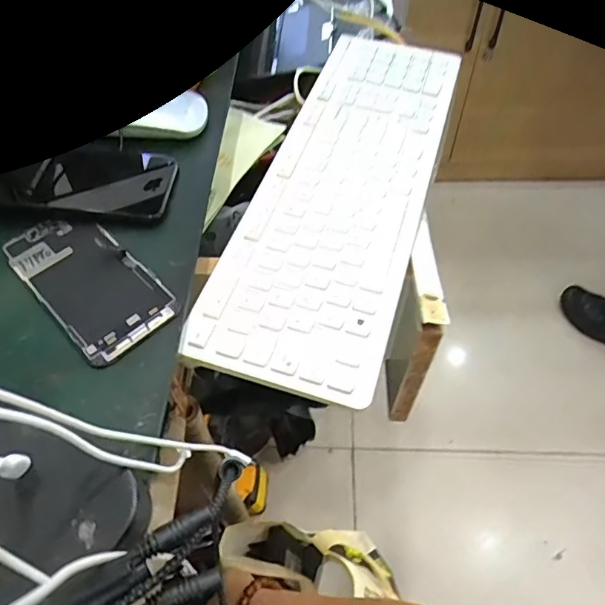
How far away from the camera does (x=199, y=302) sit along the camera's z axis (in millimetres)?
348

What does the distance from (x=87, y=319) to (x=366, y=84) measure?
1.193 feet

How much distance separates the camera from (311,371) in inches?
12.55

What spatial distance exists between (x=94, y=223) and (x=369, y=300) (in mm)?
215

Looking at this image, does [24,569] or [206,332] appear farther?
[206,332]

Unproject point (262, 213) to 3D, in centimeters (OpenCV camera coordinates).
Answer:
(-3.2, -7.1, 39.7)

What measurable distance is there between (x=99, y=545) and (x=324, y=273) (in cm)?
22.2

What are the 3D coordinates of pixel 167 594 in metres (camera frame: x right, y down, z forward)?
(-0.059, 0.128, 0.218)

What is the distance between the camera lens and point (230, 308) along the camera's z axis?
1.132ft

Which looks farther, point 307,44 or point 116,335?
point 307,44

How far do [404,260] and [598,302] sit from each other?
3.467ft

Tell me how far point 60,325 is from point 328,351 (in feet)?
0.583

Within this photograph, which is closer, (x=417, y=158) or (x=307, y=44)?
(x=417, y=158)

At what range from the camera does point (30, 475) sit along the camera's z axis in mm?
248

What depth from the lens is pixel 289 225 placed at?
1.293ft

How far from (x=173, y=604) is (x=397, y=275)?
0.818 feet

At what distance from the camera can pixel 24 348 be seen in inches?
12.52

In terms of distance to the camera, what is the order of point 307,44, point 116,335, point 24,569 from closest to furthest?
point 24,569 < point 116,335 < point 307,44

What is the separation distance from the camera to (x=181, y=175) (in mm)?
412

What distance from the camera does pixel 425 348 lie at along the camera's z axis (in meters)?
0.370

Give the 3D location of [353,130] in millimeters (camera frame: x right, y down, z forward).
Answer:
(48, -162, 470)

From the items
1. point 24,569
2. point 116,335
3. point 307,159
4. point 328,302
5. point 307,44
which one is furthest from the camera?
point 307,44

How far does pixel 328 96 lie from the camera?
49.4 cm
